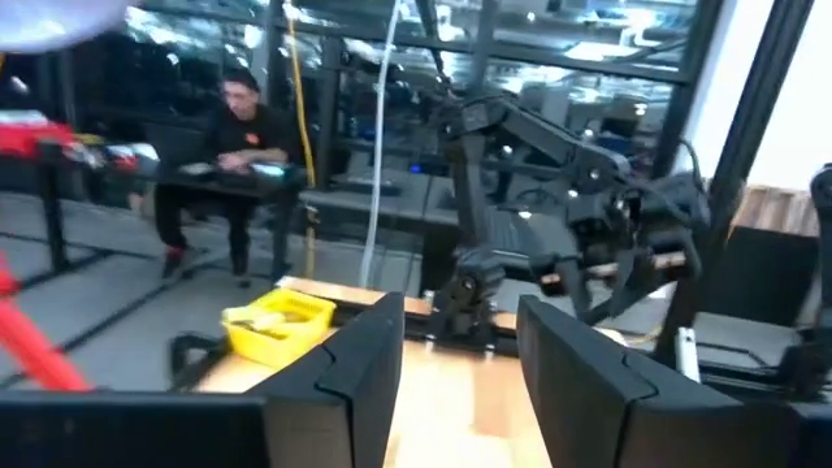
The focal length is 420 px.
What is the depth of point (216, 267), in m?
2.943
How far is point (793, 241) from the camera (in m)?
3.043
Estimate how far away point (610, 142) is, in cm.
358.5
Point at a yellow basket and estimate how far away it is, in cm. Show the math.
Pixel: (284, 338)
Endpoints: (233, 347), (334, 307)
Size in pixels = sqrt((334 - 233)^2 + (347 - 307)^2) = 109 px
Actual size ≈ 17.0 cm
Depth = focal length * actual size / size in pixels = 420 * 17.0 / 109 = 65.5 cm
